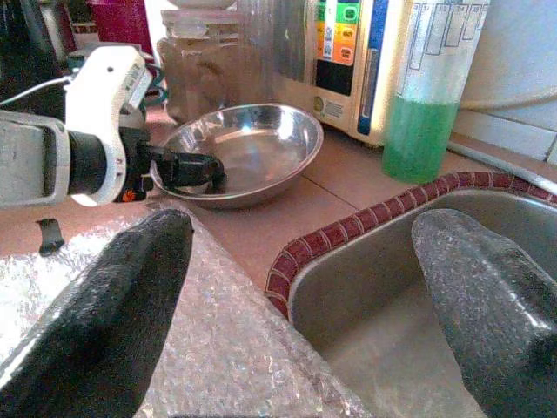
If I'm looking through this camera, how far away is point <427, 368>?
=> 34.0 cm
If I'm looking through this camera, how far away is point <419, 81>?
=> 30.8 cm
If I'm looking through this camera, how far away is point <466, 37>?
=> 28.3 cm
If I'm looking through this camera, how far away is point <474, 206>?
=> 37.1 cm
